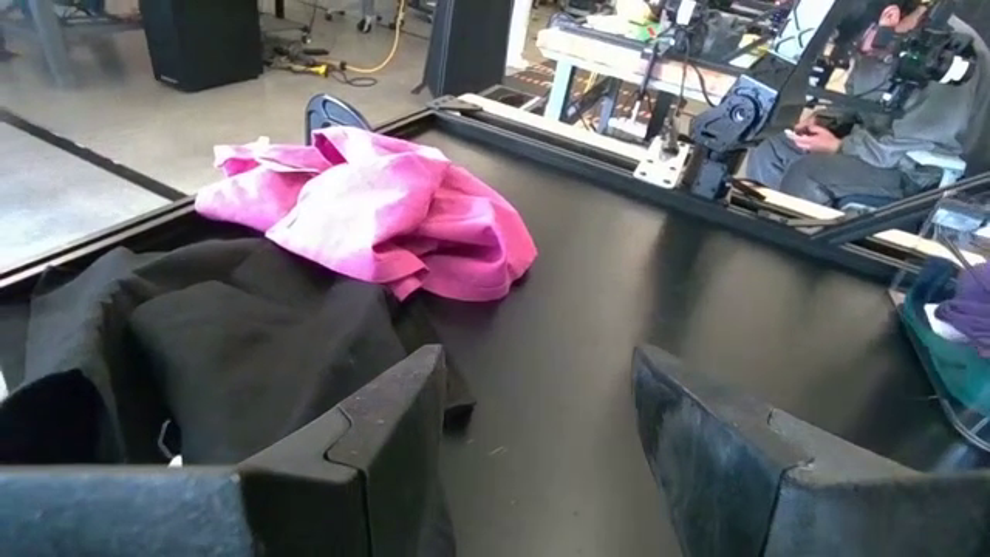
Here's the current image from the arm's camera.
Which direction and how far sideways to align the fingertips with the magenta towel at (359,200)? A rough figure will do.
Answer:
0.11 metres to the left
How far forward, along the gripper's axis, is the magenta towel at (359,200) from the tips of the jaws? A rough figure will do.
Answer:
0.25 metres
